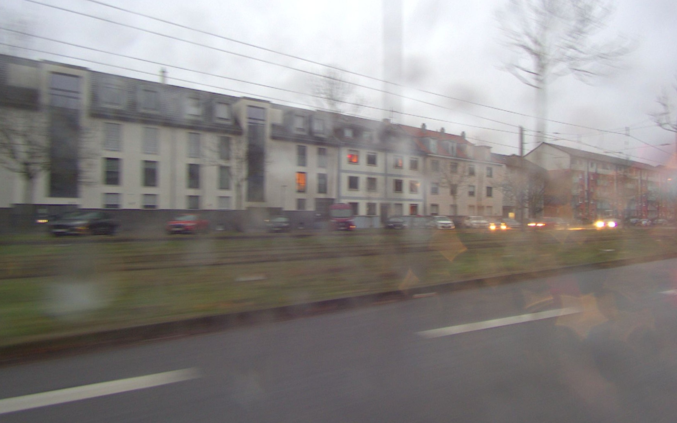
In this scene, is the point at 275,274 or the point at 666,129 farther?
the point at 666,129

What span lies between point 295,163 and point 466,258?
34.1 m

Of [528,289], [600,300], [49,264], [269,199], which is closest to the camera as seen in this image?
[600,300]

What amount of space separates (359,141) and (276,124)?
35.2 feet

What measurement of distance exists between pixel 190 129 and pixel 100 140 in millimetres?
7452

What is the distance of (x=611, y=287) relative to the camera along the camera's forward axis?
7863 mm

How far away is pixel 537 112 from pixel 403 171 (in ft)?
137

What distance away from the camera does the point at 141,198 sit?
3476cm

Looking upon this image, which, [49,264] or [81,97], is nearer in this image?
[49,264]

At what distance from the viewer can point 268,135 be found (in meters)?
41.7

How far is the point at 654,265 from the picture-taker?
1120 centimetres

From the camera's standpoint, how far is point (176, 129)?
36.3 m

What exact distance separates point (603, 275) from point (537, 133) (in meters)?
4.55

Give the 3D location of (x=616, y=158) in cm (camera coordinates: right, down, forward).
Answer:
(3067, -562, 4423)

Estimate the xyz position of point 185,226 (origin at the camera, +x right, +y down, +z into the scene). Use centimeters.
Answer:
(-995, 93, 2611)

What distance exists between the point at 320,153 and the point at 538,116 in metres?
35.0

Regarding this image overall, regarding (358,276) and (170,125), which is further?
(170,125)

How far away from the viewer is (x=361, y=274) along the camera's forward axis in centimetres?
747

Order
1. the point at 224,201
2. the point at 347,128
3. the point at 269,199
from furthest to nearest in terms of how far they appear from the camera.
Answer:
the point at 347,128
the point at 269,199
the point at 224,201

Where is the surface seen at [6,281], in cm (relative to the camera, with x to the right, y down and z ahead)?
(-529, 108, 639)

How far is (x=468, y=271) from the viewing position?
8.53 metres

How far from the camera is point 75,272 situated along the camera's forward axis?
24.2ft

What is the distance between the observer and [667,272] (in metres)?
9.99
